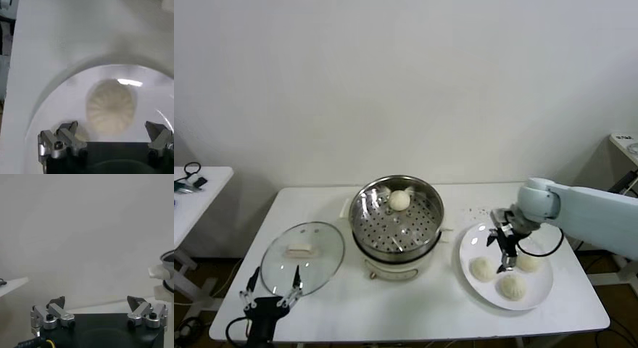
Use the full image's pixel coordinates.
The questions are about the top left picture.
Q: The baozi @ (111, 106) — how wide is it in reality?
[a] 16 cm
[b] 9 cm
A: [b]
